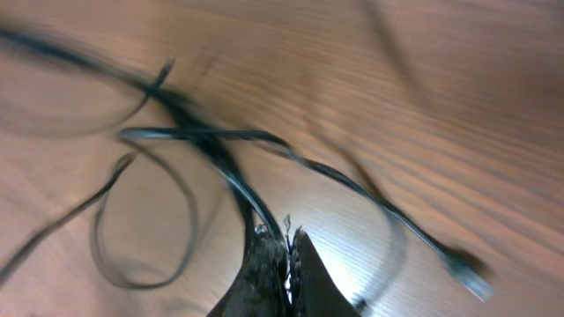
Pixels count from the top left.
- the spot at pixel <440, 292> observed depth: 229 millimeters.
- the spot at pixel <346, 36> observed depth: 286 millimeters.
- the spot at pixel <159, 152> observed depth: 370 millimeters.
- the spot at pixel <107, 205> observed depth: 399 millimeters.
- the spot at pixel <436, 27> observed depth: 253 millimeters.
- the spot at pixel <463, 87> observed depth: 240 millimeters.
